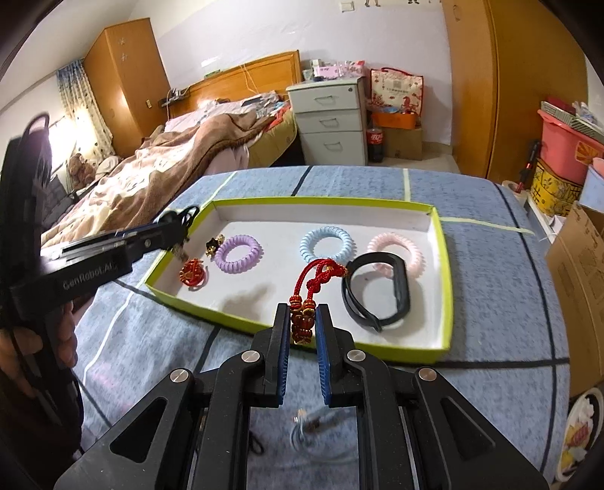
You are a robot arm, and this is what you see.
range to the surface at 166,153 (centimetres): 110
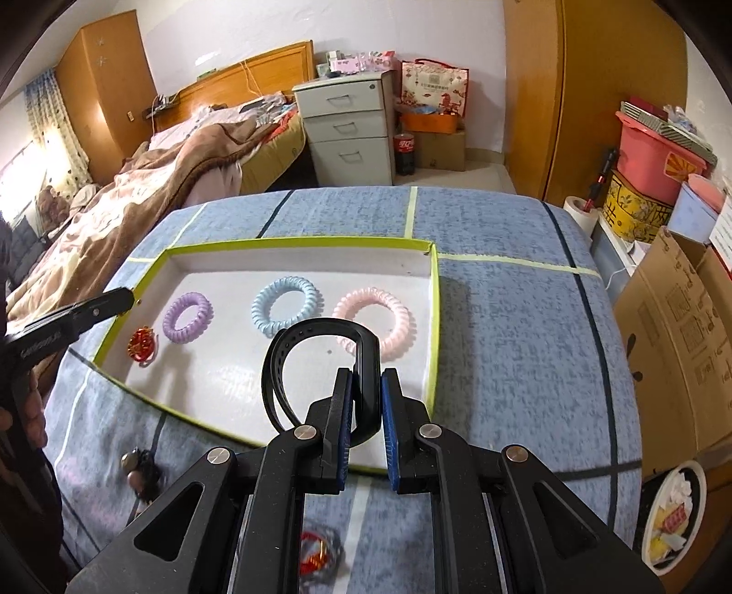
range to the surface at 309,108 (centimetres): 101
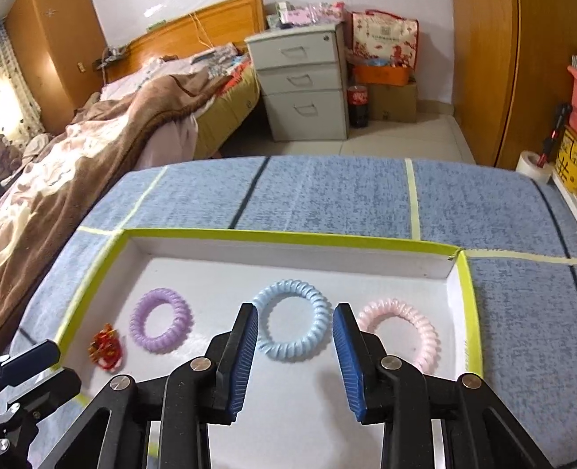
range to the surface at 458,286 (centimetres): 14
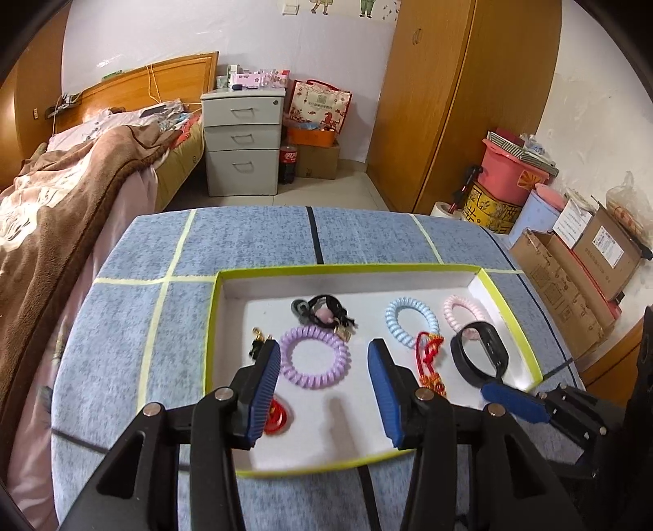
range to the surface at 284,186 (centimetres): 139
